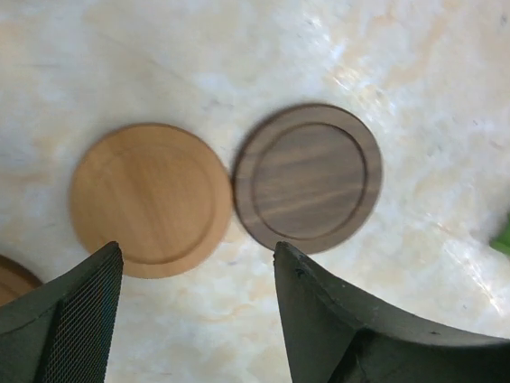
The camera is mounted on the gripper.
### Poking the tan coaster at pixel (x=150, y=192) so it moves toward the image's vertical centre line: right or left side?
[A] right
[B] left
B

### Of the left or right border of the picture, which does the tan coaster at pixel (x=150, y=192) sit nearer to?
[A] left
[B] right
A

